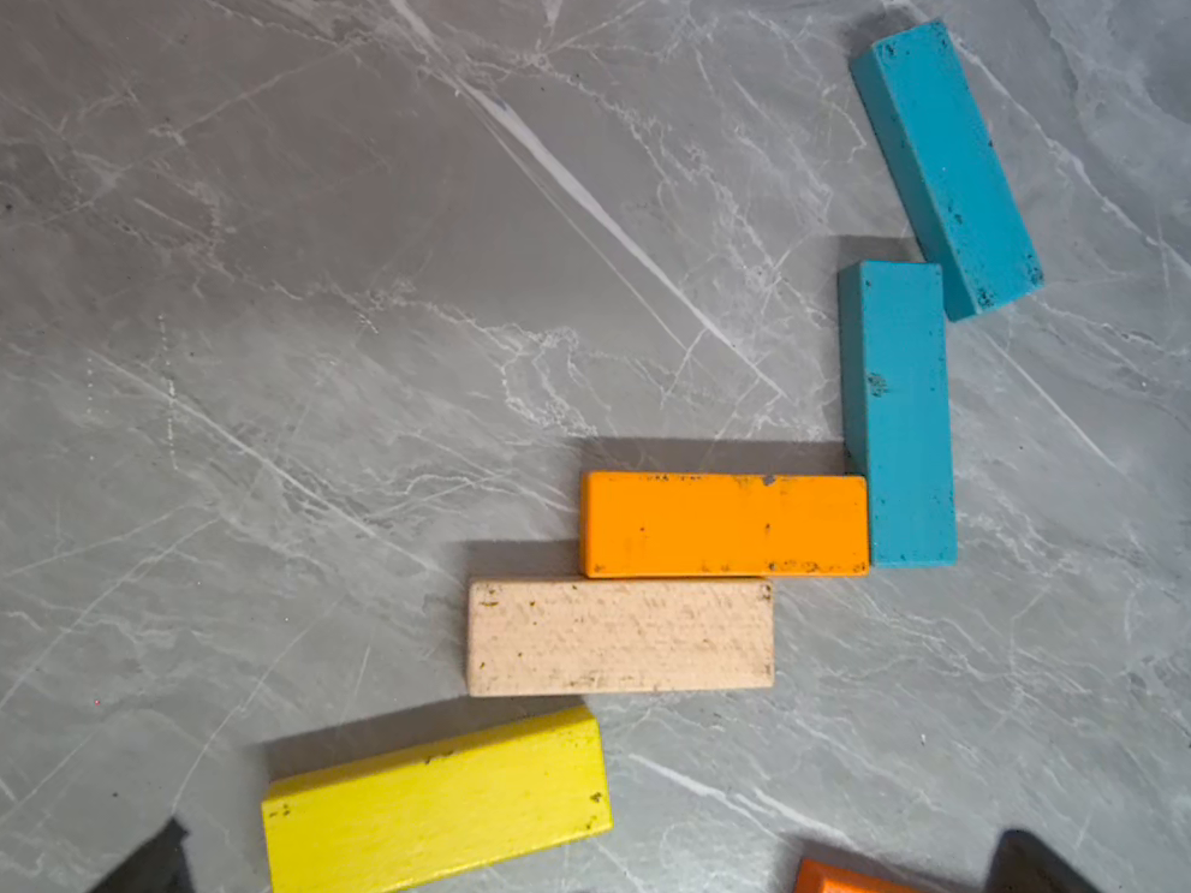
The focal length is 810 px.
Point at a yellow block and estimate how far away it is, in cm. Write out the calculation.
Position in the image: (376, 827)
Endpoints: (268, 854), (604, 769)
Size in pixels = √((604 - 268)² + (854 - 769)²) = 347 px
Physical size ≈ 8.7 cm
Depth = focal length × physical size / size in pixels = 810 × 8.7 / 347 = 20.3 cm
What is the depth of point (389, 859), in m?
0.21
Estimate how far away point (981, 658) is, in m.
0.26
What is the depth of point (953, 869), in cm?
25.5
